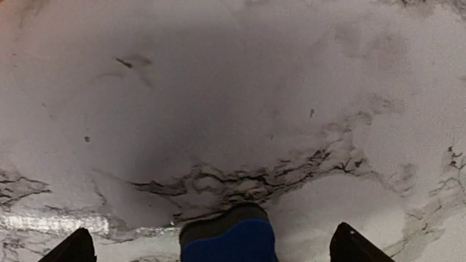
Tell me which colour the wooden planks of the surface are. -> The surface isn't wooden planks; it has a pale marble pattern with dark veins.
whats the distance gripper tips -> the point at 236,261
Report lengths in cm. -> 1.4
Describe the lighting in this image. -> Dim and uneven, with a soft shadow
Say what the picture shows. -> A pale marble-patterned surface with dark veins is seen from a gripper camera, with a blue and dark object at the bottom edge between two black gripper tips.
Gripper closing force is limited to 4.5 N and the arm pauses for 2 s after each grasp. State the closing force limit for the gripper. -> The gripper's closing force is limited to 4.5 N.
